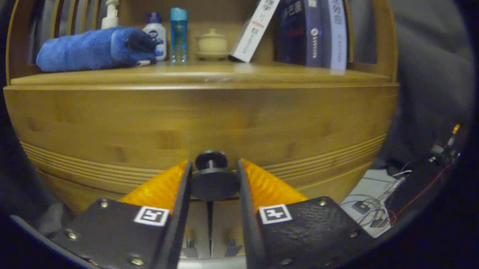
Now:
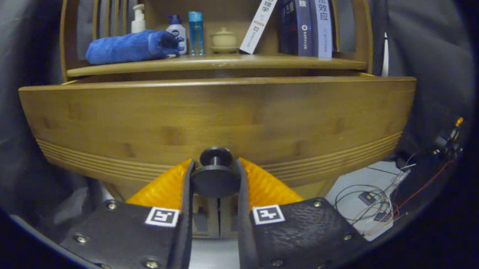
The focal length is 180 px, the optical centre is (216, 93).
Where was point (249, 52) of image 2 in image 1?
[244, 60]
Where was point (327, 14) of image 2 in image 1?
[342, 17]
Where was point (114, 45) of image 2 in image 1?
[67, 46]
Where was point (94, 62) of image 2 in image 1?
[45, 69]
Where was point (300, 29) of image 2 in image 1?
[309, 34]
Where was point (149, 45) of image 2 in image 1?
[111, 47]
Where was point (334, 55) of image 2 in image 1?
[348, 67]
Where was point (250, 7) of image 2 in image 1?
[245, 8]
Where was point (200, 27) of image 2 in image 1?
[183, 27]
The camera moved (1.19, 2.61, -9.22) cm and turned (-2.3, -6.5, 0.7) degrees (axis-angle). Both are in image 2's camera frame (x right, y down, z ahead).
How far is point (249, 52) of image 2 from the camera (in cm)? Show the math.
Match in image 1: (244, 60)
Lens distortion: too large to triangulate
Depth ≈ 40.9 cm
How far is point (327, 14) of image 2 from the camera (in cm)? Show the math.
Match in image 1: (342, 17)
Lens distortion: too large to triangulate
Depth ≈ 30.1 cm
